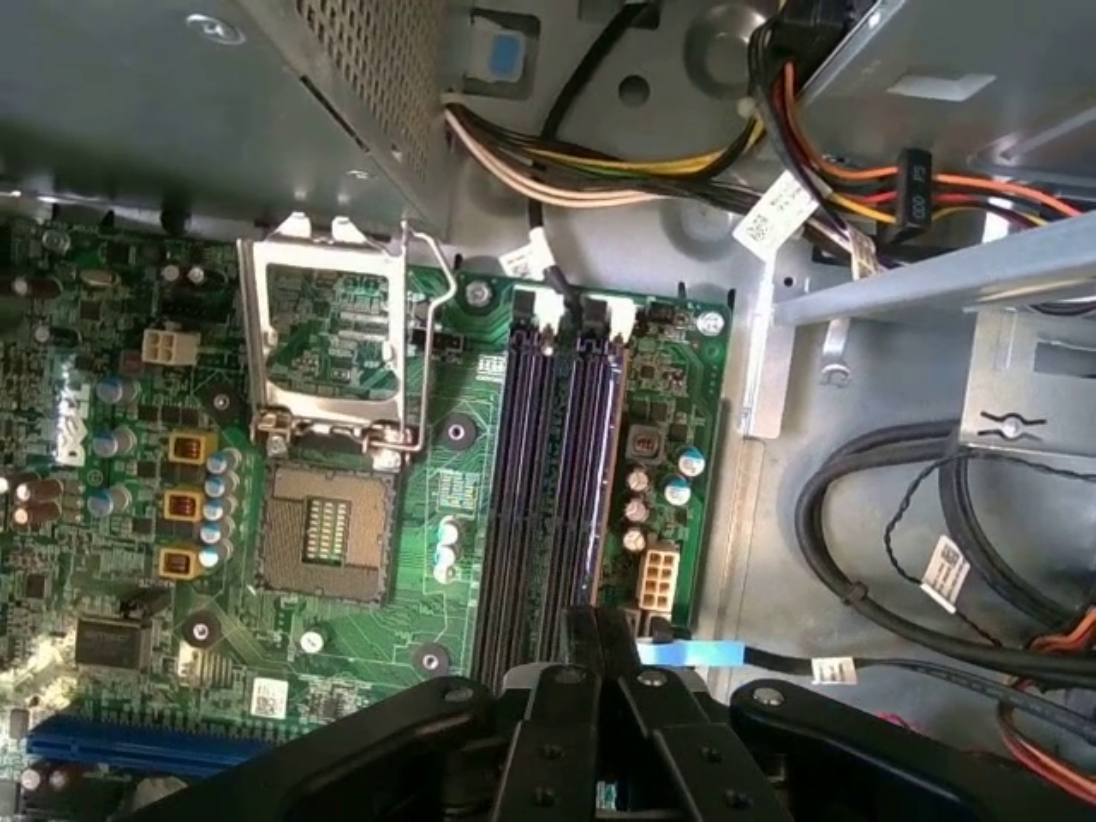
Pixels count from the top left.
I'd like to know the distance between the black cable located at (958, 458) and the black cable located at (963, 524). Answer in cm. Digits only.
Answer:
2.0
